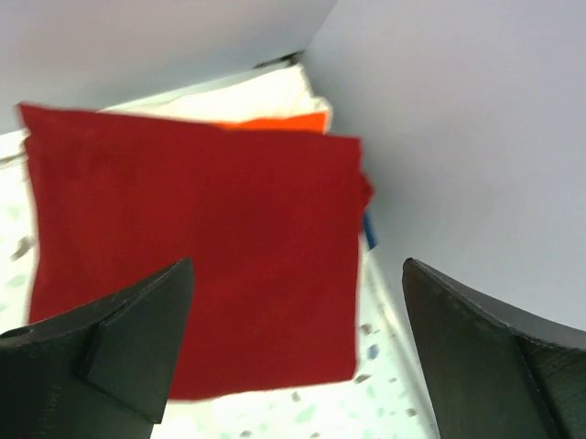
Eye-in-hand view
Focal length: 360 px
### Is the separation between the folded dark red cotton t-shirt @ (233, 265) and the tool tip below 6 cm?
no

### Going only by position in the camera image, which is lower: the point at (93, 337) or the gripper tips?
the point at (93, 337)

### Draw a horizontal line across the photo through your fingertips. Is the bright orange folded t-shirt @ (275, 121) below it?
no

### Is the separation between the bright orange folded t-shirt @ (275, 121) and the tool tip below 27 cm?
yes

